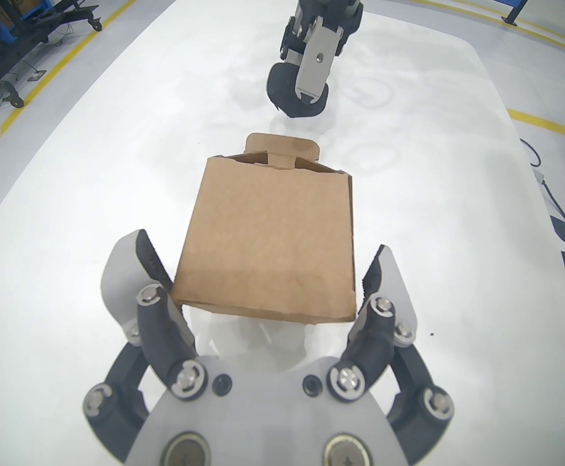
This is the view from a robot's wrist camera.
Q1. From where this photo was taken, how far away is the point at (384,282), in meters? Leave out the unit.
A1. 0.091

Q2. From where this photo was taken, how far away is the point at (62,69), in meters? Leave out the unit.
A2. 1.332

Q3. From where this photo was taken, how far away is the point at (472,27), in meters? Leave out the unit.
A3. 1.599

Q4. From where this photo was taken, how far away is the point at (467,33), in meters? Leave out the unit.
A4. 1.543

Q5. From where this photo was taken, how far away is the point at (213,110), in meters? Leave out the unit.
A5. 0.251

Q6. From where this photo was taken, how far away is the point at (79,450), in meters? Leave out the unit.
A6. 0.121

